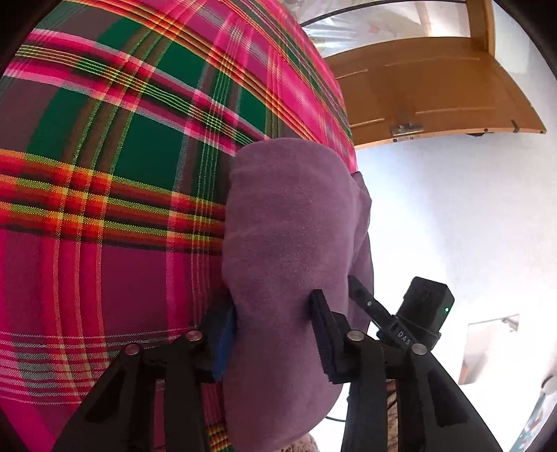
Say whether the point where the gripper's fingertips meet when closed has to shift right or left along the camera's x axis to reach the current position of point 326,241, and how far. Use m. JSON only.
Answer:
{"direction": "right", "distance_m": 0.028}

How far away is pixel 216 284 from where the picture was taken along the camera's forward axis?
0.398 ft

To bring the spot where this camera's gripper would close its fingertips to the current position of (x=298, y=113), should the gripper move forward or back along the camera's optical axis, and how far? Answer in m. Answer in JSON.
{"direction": "forward", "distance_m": 0.108}

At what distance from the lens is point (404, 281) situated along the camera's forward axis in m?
1.046

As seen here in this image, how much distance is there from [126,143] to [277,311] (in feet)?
0.374

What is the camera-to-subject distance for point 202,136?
119mm

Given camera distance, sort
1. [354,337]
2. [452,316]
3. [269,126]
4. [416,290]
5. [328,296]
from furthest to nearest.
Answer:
[452,316] → [416,290] → [269,126] → [328,296] → [354,337]

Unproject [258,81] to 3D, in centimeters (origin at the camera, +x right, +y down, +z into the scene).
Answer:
(-1.9, -15.7, 17.2)

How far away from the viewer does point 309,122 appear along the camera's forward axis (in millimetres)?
266

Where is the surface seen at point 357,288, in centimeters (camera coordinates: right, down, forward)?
(8.5, 5.3, 21.6)

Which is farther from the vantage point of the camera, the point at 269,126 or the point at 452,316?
the point at 452,316

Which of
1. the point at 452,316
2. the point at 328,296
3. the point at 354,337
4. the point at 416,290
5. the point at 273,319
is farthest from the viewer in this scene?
the point at 452,316

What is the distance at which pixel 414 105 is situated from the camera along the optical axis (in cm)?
82.6

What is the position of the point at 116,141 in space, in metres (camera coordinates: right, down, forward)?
(-0.076, -0.047, 0.073)

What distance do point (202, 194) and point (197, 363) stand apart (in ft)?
0.295

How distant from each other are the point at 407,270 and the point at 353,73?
4.389 ft

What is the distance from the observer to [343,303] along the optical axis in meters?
0.138

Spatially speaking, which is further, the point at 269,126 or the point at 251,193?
the point at 269,126

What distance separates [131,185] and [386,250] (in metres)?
1.250

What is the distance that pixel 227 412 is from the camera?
100 mm

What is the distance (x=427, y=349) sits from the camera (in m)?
0.066

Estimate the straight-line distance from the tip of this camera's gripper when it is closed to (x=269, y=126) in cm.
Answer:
15.1

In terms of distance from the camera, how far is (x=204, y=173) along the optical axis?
120mm

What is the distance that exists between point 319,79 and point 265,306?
1.541 feet

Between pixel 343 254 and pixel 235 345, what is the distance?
8.6 centimetres

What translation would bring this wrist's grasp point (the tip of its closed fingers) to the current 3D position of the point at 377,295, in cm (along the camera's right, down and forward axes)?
(58.8, 29.8, 100.5)

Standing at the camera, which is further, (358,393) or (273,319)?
(273,319)
